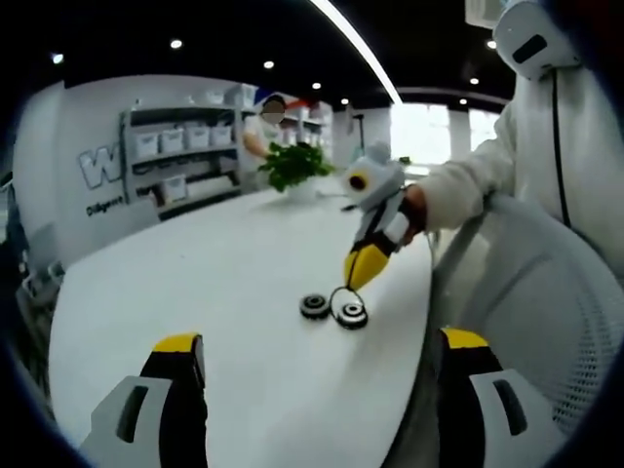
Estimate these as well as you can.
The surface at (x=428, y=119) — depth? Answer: Close to 156.9in.
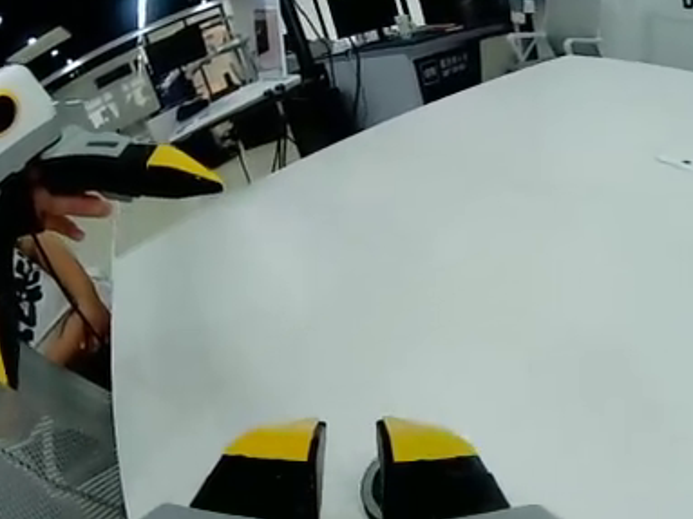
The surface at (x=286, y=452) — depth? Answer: Close to 3.3in.
